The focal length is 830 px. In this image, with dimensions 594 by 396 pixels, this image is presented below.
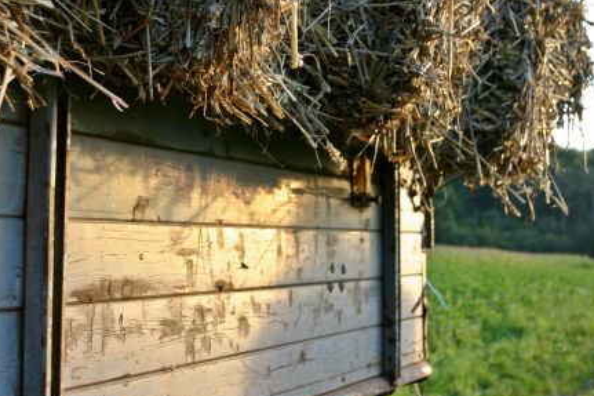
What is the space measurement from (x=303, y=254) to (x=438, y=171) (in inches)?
36.1

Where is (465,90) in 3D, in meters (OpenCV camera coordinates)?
(0.64, -0.41, 3.17)

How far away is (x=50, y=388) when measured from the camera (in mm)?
1694

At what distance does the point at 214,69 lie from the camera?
1854 millimetres

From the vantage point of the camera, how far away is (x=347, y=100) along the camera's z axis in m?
2.56

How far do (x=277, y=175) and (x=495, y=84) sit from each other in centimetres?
110

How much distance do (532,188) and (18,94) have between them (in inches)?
97.6

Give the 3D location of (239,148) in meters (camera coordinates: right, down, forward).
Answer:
(-0.17, -0.15, 2.48)

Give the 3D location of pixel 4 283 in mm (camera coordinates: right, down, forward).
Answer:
(-581, 170, 1649)

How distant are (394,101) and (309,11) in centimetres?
40

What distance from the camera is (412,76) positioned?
250 cm

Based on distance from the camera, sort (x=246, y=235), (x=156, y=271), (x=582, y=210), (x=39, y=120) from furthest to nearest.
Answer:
(x=582, y=210) > (x=246, y=235) > (x=156, y=271) > (x=39, y=120)

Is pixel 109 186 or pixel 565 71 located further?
pixel 565 71

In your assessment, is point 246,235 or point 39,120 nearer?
point 39,120

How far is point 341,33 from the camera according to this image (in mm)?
2489

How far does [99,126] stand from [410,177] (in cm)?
191

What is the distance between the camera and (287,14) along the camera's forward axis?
200 cm

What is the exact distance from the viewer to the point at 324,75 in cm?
252

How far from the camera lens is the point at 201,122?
229cm

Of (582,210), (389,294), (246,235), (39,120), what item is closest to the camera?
(39,120)

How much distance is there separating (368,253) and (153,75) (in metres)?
1.63

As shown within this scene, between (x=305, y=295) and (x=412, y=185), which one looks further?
(x=412, y=185)

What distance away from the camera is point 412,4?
8.10 ft
